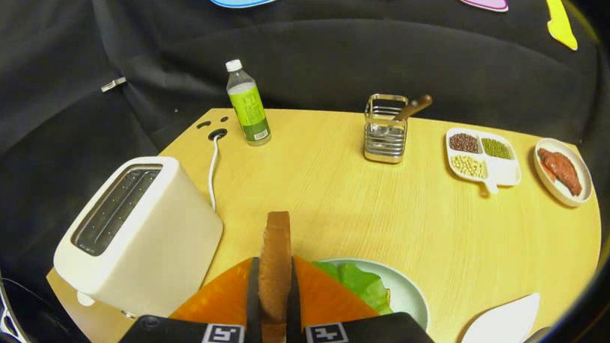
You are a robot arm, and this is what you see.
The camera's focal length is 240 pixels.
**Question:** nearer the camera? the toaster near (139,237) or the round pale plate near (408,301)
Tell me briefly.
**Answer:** The toaster.

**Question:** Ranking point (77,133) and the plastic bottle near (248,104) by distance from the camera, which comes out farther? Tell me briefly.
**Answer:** Point (77,133) is farther.

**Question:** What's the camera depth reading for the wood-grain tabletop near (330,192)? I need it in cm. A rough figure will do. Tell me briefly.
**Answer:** Estimated at 41 centimetres.

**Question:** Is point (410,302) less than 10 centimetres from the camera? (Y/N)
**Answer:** N

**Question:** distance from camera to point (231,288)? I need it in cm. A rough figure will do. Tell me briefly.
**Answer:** Its depth is about 10 centimetres.

